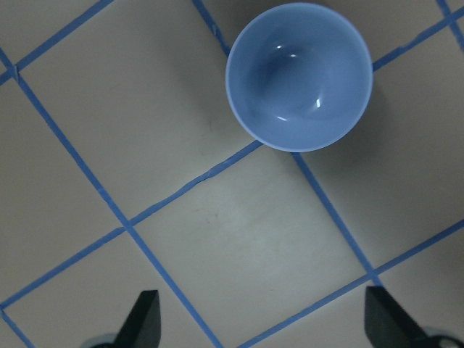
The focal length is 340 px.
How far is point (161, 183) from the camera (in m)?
0.454
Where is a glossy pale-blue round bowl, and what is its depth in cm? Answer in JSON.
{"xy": [299, 76], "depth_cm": 41.3}
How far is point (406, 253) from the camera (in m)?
0.473
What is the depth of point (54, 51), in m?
0.415
